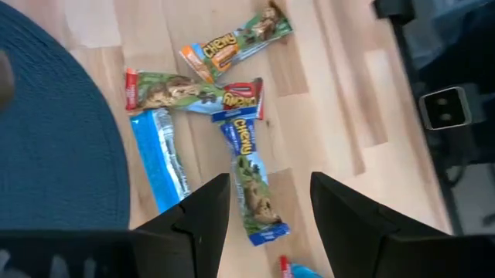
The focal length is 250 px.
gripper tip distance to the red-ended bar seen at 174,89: 6 inches
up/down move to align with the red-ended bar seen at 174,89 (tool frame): Up by 1 inch
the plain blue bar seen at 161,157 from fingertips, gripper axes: Left by 3 inches, down by 1 inch and forward by 3 inches
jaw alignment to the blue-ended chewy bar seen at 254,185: Left by 0 inches and down by 2 inches
